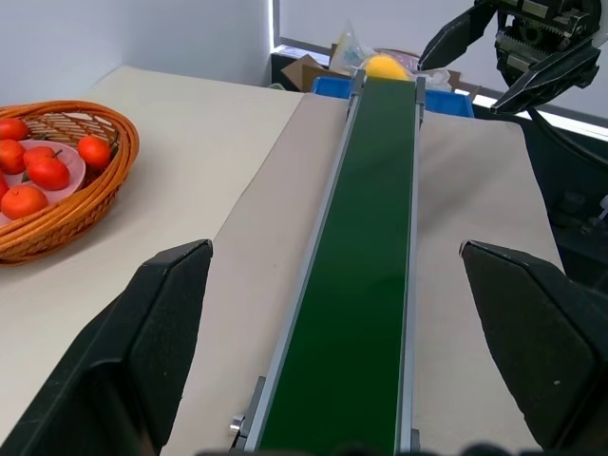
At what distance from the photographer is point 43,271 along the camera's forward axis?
14.88 inches

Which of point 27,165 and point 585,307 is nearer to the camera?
point 585,307

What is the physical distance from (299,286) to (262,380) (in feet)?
0.256

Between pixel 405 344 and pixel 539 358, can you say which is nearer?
pixel 539 358

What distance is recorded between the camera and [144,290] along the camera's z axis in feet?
0.229

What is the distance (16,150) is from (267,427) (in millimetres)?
431

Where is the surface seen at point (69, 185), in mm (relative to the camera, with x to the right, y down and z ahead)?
(-268, -51, 425)

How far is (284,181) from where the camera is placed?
1.638 feet

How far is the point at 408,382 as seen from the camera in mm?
236

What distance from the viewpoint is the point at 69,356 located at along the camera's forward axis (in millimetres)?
59

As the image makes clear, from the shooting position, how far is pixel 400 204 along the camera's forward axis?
0.364 m

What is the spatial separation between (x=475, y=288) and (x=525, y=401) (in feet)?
0.093

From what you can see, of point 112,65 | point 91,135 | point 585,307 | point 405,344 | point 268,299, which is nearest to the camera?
point 585,307

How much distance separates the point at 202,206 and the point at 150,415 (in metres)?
0.412

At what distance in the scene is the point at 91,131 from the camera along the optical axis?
0.486 meters

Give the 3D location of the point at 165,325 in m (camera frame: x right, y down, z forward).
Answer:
(-0.026, 0.018, 0.070)

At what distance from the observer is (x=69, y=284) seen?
0.368 meters

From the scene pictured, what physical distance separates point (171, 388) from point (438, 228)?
0.408 meters

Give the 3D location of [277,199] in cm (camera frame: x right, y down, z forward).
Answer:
(-3.2, -3.8, 47.3)

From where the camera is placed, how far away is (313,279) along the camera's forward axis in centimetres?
29.7

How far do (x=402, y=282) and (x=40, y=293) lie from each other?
34.0 centimetres

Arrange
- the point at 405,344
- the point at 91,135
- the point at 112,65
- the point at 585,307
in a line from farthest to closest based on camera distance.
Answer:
the point at 112,65 → the point at 91,135 → the point at 405,344 → the point at 585,307

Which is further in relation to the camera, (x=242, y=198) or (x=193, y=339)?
(x=242, y=198)
